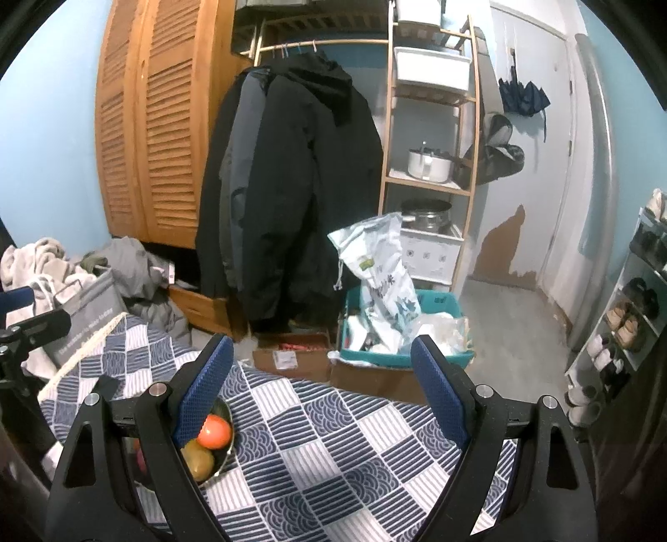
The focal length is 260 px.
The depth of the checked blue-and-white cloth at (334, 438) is 37.6 centimetres.
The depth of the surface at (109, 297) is 56.1 centimetres.
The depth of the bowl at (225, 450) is 30.2 centimetres.
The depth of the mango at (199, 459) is 27.6 centimetres.
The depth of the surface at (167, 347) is 51.0 centimetres.
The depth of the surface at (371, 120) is 85.1 centimetres.
